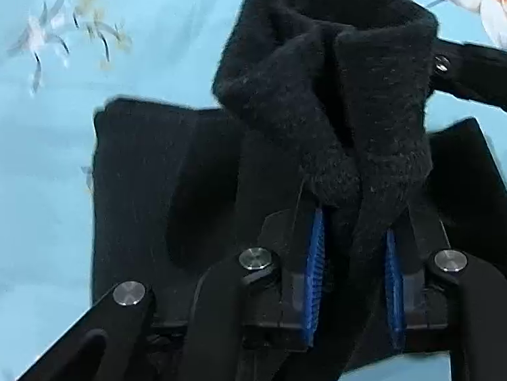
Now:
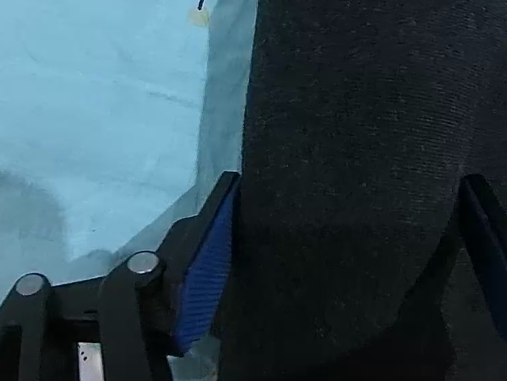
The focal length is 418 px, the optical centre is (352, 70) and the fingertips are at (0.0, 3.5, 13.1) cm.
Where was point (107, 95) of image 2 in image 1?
[51, 240]
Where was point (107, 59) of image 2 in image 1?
[48, 222]
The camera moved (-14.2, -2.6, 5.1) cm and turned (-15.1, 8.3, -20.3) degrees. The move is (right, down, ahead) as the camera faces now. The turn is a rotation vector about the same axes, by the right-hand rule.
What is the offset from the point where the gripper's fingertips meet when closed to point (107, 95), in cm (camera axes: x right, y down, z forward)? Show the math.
Match in image 1: (51, 240)
Lens distortion: too large to triangulate
Depth by eye: about 11.6 cm
Right of the camera: about -7.8 cm
Down from the camera: about 0.8 cm
From the fingertips = (right, down, depth) - fingertips = (-7.8, 0.8, 11.6) - (0.0, 3.5, 13.1) = (-7.8, -2.7, -1.5) cm
Would the fingertips close on that exact spot? no
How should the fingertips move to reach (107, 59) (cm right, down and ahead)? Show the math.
Match in image 1: (48, 222)
Lens distortion: too large to triangulate
Depth by eye: about 11.7 cm
Right of the camera: about -7.9 cm
Down from the camera: about -0.4 cm
From the fingertips = (right, down, depth) - fingertips = (-7.9, -0.4, 11.7) - (0.0, 3.5, 13.1) = (-7.9, -3.9, -1.4) cm
Would the fingertips close on that exact spot? no
